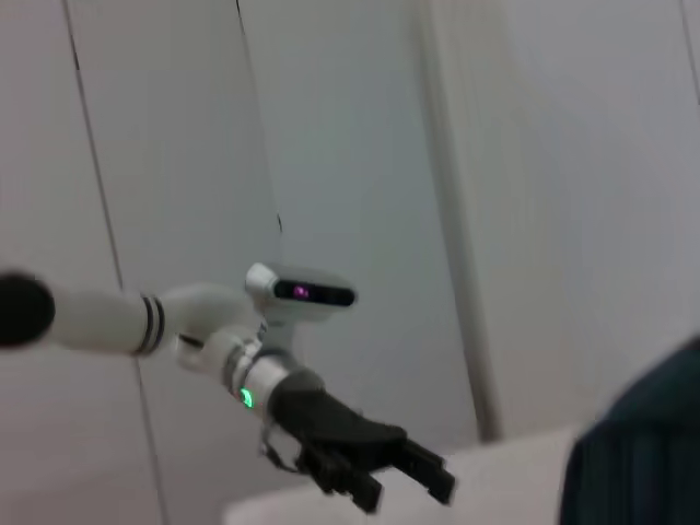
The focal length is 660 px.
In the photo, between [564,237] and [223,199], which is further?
[223,199]

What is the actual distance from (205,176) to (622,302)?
90.6cm

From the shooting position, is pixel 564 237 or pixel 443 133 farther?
pixel 443 133

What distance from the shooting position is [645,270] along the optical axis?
2.558ft

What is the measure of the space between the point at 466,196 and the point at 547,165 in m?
0.31

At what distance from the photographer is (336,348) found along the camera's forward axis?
135.2 centimetres

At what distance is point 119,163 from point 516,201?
841mm

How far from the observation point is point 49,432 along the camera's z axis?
4.402ft

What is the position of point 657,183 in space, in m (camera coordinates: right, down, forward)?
(0.333, -0.090, 0.740)

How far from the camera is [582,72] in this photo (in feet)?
2.77

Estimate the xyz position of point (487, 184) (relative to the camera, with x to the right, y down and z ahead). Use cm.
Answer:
(22.8, -14.0, 116.1)

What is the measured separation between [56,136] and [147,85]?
0.22 m

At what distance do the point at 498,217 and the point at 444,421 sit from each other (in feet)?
1.48

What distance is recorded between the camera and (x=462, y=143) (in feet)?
4.08

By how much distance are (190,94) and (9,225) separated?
46.3cm

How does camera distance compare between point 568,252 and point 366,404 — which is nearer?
point 568,252

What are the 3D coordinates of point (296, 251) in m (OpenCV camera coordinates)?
(-0.126, -0.028, 1.377)

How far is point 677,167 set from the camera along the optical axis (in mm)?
707

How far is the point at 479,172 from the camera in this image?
1.18 m

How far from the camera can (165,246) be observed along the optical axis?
140.3 centimetres

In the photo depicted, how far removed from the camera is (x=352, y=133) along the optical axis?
1.38 m
